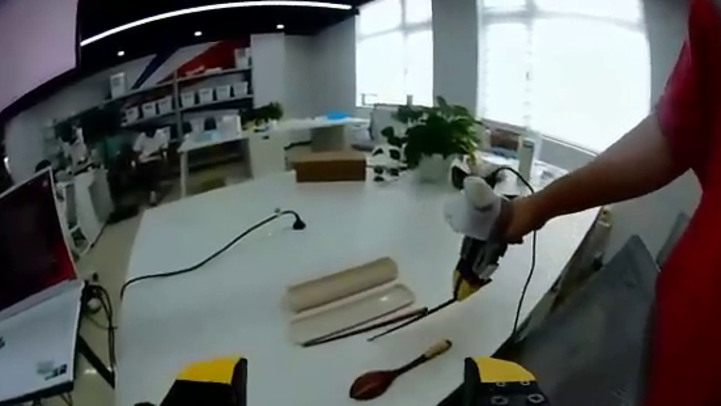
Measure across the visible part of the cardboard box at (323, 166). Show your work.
Physical size ≈ 30.8 cm
Endpoints: (293, 166), (365, 166)
Apparent size = 365 - 293 = 72 px
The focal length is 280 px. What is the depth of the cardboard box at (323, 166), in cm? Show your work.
Distance from the camera = focal length × physical size / apparent size = 280 × 30.8 / 72 = 119.8 cm
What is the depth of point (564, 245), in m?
0.680
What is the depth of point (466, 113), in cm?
104.6
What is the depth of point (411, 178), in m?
1.185
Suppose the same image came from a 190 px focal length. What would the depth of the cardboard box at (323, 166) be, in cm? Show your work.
Distance from the camera = focal length × physical size / apparent size = 190 × 30.8 / 72 = 81.3 cm
